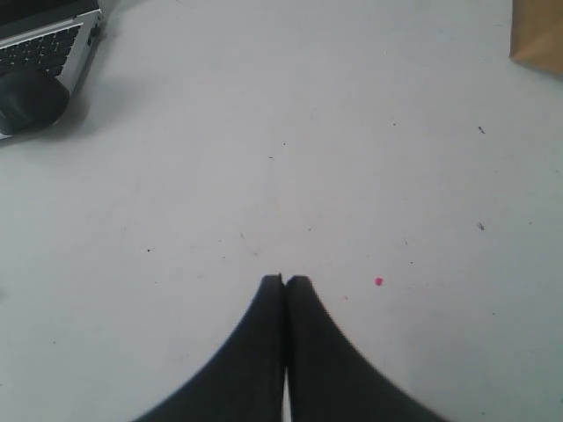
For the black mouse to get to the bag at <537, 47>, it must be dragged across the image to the right.
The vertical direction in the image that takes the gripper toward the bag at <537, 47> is up.
